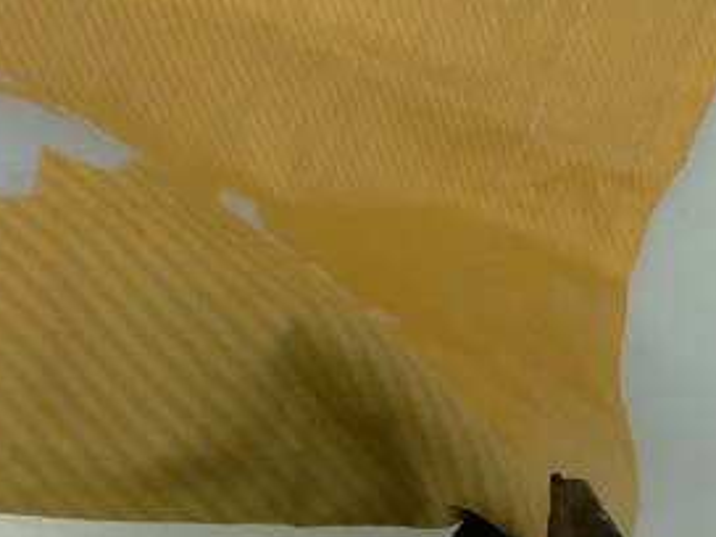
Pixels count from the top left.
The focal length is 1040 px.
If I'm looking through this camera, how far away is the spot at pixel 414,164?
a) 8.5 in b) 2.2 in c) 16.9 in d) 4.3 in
a
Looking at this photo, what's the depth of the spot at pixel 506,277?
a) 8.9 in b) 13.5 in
a
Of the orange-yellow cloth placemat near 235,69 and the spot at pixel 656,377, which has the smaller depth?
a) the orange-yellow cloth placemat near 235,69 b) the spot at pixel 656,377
a
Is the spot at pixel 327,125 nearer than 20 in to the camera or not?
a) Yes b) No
a
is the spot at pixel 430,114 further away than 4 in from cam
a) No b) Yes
b
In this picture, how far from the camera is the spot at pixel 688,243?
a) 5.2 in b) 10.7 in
b
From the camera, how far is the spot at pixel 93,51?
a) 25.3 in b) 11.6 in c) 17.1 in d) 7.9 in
d
